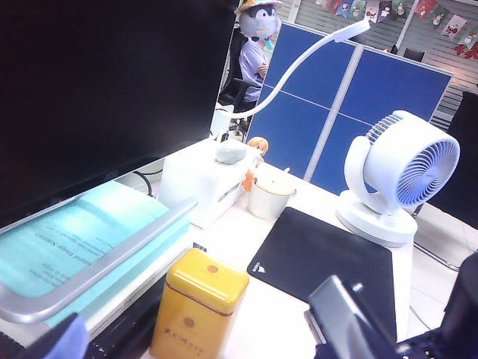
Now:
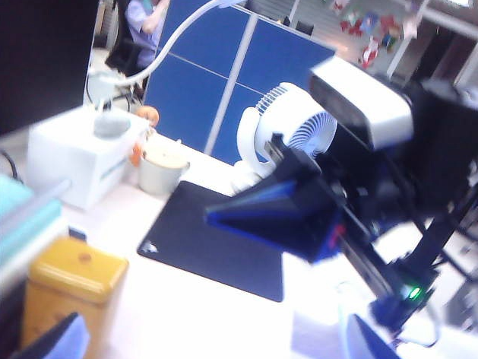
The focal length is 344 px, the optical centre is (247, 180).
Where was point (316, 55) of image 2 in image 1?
[428, 81]
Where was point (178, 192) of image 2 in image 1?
[284, 218]
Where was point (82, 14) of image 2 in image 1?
[215, 57]
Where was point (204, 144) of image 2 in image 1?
[303, 173]
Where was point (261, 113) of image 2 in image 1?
[372, 142]
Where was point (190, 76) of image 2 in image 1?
[292, 108]
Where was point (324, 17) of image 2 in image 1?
[435, 42]
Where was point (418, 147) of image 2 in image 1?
out of view
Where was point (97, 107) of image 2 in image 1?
[216, 138]
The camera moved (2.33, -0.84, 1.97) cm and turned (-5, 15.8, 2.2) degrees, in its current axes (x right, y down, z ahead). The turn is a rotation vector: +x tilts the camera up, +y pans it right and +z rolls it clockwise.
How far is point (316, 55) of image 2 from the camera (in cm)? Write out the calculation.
Match in image 1: (428, 81)
Lens distortion: small
With the camera's turn undone = (428, 81) rotated by (5, -15.8, -2.2) degrees = (319, 54)
Shift in x = 319 - 316 = 3 px, too small to triangulate
Estimated depth ≈ 239.6 cm
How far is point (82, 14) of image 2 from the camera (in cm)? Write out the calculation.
Match in image 1: (215, 57)
Lens distortion: small
With the camera's turn undone = (215, 57) rotated by (5, -15.8, -2.2) degrees = (105, 15)
Shift in x = 105 - 82 = 23 px
Pixels from centre = 105 - 247 = -142 px
Depth = (focal length × move right - pixels from centre × move ahead) / shift = (344 × 2.33 - (-142) × 1.97) / 23 = (801.52 - (-279.74)) / 23 = 1081.26 / 23 = 47.0 cm
